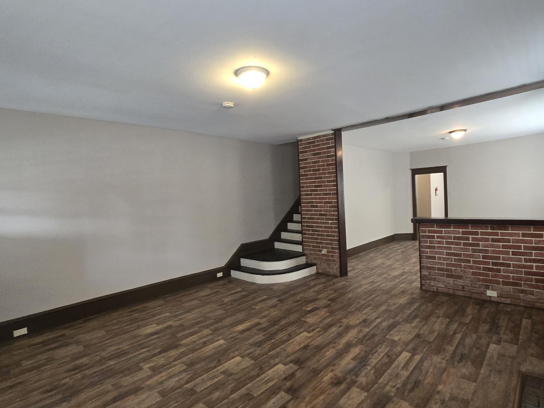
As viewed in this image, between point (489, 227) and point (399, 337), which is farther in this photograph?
point (489, 227)

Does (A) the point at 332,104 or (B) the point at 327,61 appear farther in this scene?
(A) the point at 332,104

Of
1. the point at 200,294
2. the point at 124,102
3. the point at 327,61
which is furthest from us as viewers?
the point at 200,294

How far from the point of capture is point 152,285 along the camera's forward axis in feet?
14.2

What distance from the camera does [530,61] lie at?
86.4 inches

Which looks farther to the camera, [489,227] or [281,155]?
[281,155]

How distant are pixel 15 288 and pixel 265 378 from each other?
301 cm

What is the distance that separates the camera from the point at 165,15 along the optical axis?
1.67 metres

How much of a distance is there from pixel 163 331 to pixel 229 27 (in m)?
3.04

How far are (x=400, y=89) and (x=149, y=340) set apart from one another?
3691mm

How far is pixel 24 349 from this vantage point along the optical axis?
10.3ft

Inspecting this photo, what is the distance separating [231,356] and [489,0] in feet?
10.4

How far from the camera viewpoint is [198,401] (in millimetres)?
2037

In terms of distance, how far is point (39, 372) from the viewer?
266 centimetres

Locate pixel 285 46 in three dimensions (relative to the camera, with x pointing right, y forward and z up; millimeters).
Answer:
(105, 1979, 1090)

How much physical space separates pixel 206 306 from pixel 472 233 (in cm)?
360

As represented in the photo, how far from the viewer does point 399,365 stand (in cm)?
217

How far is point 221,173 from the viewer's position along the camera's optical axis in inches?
203

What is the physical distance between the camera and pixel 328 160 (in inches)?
187

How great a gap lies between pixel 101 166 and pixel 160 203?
2.92 feet

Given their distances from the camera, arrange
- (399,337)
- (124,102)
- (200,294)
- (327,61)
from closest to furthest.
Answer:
(327,61) < (399,337) < (124,102) < (200,294)

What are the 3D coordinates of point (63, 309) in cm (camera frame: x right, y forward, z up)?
(-247, 363, -127)

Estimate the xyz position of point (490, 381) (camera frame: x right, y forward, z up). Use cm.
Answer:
(158, 187, -128)
